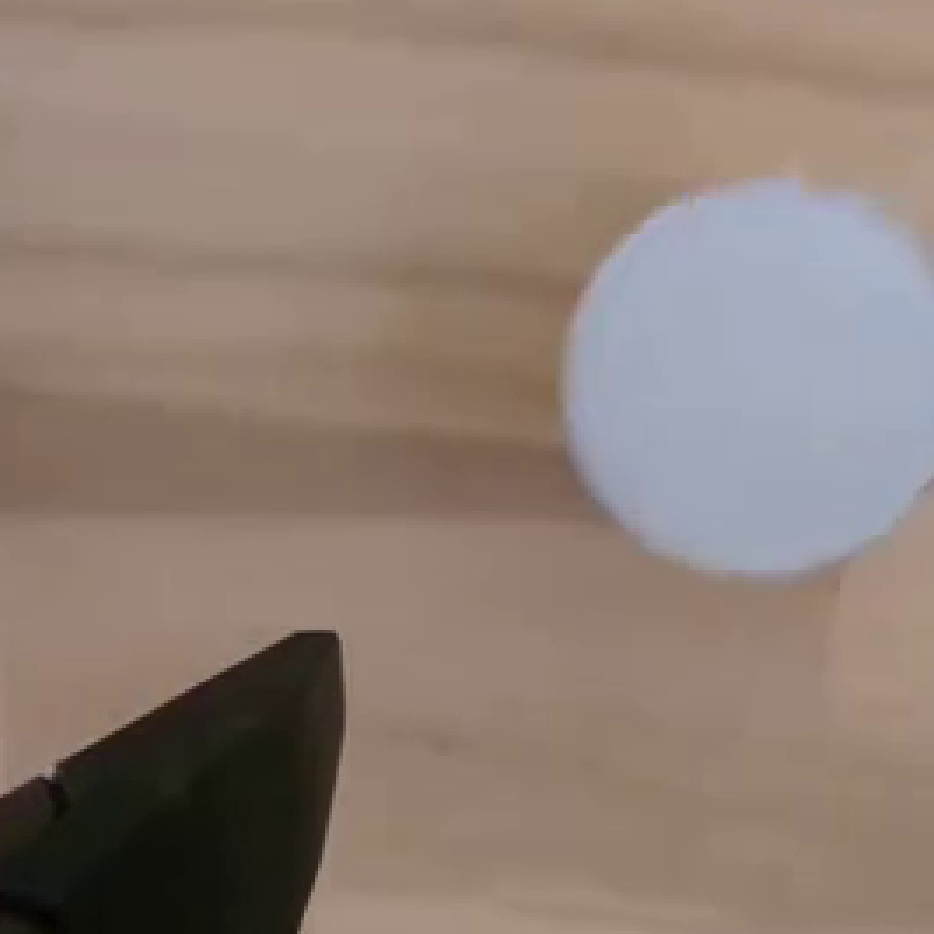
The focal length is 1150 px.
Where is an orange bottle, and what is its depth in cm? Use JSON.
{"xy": [764, 376], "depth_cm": 13.0}
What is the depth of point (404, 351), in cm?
19.8
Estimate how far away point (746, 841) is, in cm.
21.6
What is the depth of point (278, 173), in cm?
19.2
